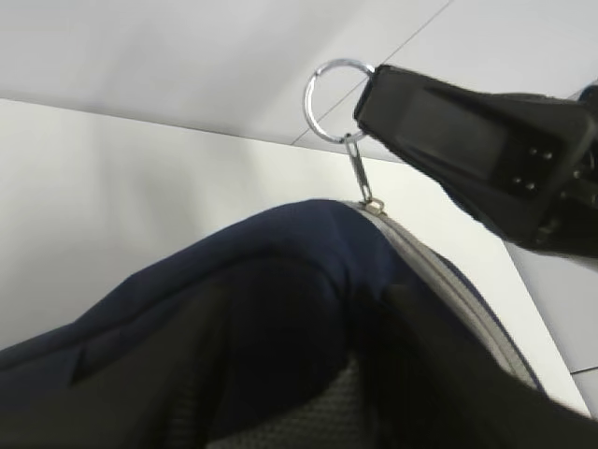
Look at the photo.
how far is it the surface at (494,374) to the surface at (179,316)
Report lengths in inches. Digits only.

2.4

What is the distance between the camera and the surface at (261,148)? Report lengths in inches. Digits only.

18.5

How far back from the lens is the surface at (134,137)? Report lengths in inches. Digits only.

14.6

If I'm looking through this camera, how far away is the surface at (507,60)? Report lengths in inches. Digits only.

20.0

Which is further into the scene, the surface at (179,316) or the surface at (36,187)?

surface at (36,187)

